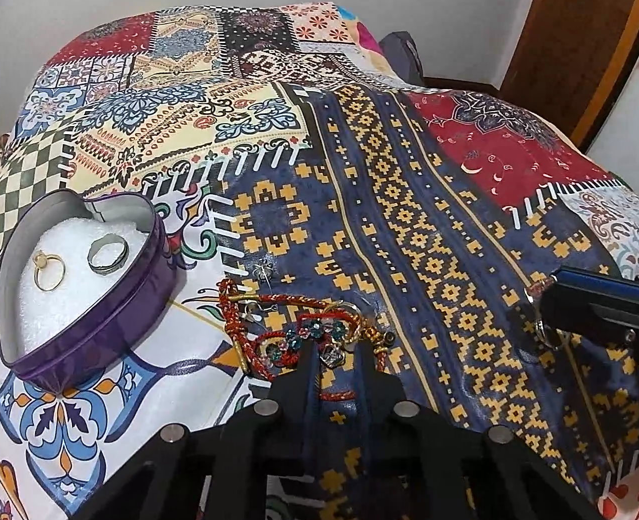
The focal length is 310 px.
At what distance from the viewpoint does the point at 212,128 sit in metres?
0.171

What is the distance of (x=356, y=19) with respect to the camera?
0.557 m

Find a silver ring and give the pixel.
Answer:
[109, 252]

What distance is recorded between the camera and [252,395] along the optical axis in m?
0.108

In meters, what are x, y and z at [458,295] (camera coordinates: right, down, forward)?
(0.069, 0.017, 0.142)

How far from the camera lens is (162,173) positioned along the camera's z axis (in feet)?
0.503

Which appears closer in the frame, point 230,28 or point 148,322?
point 148,322

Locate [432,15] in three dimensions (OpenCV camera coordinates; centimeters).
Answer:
(56.8, -131.4, 116.3)

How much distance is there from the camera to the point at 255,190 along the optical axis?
159mm

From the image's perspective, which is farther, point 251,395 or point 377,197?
point 377,197

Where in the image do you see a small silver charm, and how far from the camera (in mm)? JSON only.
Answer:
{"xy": [332, 358], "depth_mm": 120}

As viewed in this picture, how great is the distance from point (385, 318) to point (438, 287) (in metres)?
0.036

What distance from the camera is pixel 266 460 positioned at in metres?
0.063

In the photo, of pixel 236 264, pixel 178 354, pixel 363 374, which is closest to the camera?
pixel 363 374

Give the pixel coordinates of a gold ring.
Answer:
[50, 270]

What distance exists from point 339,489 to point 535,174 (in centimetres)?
19.2

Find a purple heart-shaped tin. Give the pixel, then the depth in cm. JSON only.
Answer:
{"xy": [86, 335], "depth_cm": 9.0}

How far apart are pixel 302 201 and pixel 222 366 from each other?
0.310 ft

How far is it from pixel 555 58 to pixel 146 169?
78.78 inches

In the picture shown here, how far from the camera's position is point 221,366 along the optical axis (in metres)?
0.112

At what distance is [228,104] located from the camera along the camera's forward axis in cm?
19.2
